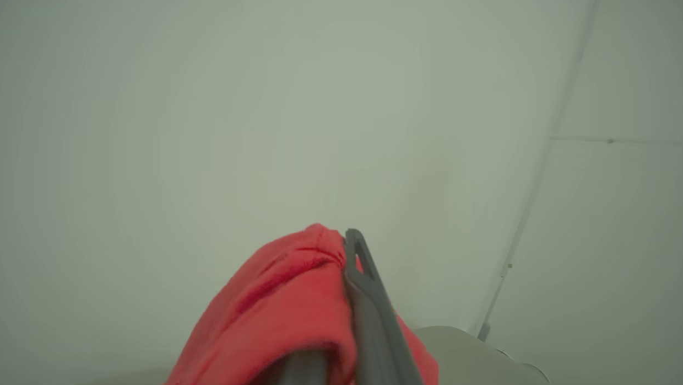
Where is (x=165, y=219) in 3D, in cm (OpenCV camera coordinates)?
(-30.3, 4.6, 45.7)

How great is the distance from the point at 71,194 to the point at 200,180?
185mm

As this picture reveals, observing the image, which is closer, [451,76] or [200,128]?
[200,128]

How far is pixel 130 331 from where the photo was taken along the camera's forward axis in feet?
1.53

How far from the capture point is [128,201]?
43.0cm

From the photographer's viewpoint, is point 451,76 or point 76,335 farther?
point 451,76

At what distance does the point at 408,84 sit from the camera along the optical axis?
0.61 metres

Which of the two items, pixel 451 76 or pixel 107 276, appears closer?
pixel 107 276

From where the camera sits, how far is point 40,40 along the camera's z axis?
35.3 cm

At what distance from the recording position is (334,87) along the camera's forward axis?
1.742 feet

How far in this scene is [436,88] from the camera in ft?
2.12

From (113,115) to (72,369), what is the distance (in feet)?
1.52

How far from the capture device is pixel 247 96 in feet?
1.53

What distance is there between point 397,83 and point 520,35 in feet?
1.37

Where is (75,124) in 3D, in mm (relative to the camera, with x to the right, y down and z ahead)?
(-392, -100, 388)

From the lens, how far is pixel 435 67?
0.63m

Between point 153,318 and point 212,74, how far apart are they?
17.64 inches

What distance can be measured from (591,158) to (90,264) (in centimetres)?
128.9

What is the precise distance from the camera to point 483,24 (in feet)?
2.17

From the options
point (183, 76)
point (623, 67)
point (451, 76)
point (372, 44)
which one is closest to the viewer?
point (183, 76)

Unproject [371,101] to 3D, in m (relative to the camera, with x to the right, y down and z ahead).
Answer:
(0.060, -0.186, 0.575)

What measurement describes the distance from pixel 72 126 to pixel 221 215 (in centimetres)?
24.7

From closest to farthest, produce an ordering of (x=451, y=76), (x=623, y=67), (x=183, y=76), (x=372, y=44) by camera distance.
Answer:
(x=183, y=76) < (x=372, y=44) < (x=451, y=76) < (x=623, y=67)
